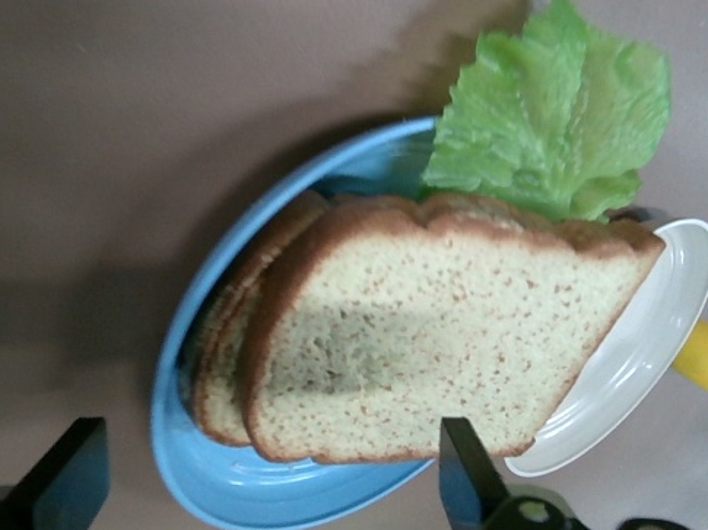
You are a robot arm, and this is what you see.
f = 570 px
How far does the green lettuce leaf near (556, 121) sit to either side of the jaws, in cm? 10.0 centimeters to the right to line up with the green lettuce leaf near (556, 121).
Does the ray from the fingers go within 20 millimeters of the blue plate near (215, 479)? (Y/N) N
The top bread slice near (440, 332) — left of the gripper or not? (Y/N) N
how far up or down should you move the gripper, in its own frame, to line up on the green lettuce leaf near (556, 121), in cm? The gripper's vertical error to the green lettuce leaf near (556, 121), expressed in its own frame, is 9.2 centimeters up.
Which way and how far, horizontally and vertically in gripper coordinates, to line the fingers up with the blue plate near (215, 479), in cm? In the gripper frame, pointing the fingers straight at the blue plate near (215, 479) calls for a shift of 2.9 centimeters to the left and 5.2 centimeters down.
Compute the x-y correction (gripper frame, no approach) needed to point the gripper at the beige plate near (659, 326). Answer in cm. The sideways and vertical offset from the gripper's axis to the beige plate near (659, 326) is 27.0 centimeters to the right and 4.3 centimeters down.
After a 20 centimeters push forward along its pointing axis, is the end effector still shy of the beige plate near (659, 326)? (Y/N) Y
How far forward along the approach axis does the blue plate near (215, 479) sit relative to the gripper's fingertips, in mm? Looks like 62 millimeters.
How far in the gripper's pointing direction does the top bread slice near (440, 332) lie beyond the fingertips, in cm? I'd say 3.1 centimeters.
